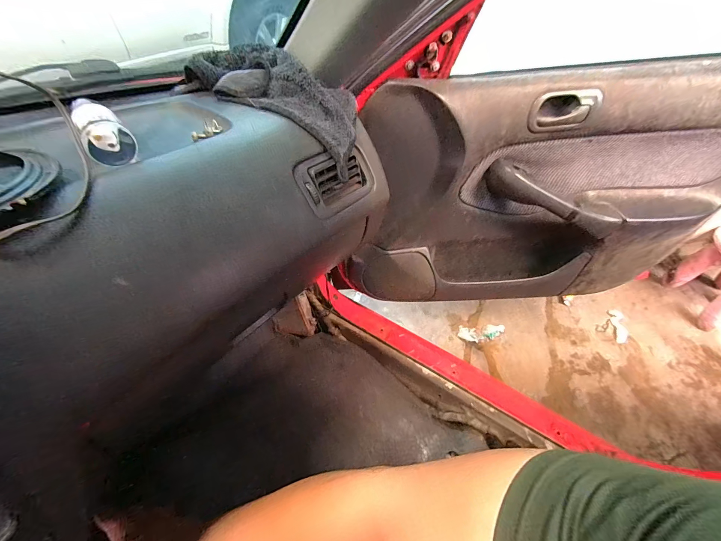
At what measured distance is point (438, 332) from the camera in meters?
1.170

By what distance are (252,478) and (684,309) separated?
158.1cm

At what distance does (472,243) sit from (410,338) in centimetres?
30.4

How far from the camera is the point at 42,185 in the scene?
0.825 feet

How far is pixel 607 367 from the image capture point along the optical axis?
3.448 ft

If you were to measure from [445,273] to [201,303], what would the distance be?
0.678 meters

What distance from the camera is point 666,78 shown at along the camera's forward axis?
54.4 cm

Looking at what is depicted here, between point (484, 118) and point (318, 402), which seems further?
point (318, 402)

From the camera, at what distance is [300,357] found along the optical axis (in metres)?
0.831

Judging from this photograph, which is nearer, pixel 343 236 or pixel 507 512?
pixel 507 512

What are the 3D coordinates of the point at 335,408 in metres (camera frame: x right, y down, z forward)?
(-0.060, 0.332, 0.753)

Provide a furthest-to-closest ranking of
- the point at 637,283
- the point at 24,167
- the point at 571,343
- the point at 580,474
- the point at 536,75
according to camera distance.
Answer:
the point at 637,283, the point at 571,343, the point at 536,75, the point at 24,167, the point at 580,474

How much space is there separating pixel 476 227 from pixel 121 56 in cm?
260.0

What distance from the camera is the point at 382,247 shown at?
753mm

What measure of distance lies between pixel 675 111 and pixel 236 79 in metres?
0.739

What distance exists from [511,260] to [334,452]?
2.114ft

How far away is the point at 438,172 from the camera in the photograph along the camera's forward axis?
0.642 meters

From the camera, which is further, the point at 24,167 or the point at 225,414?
the point at 225,414

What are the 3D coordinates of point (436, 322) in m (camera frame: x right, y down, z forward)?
(0.290, 0.198, 1.208)

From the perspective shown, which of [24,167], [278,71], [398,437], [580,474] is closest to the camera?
[580,474]

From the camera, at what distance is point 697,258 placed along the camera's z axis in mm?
1188

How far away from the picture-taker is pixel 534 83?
54.5cm

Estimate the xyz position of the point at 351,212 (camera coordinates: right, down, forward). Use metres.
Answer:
(-0.012, -0.082, 0.445)
